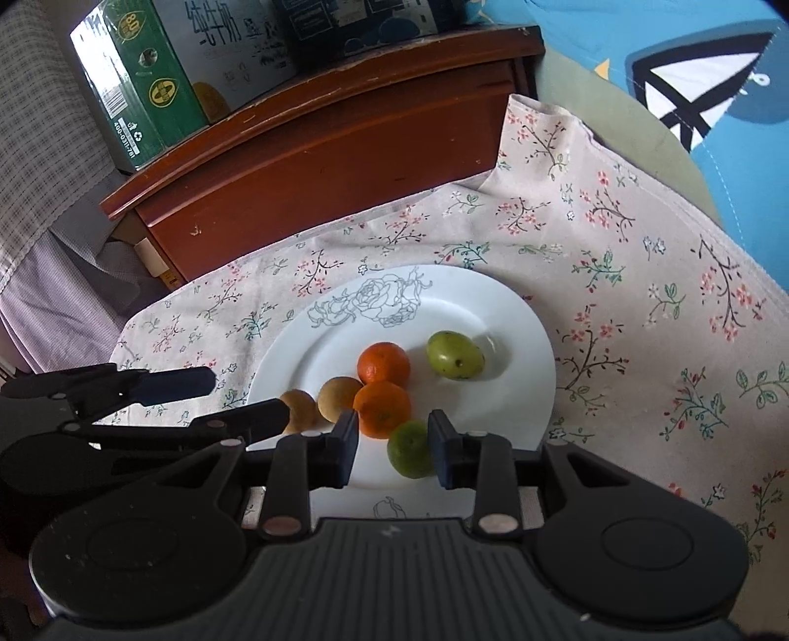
grip width for the green oval fruit ... 3.3 cm
distant one of the green citrus, the floral cloth ... The floral cloth
the white plate depth from viewpoint ... 22.7 cm
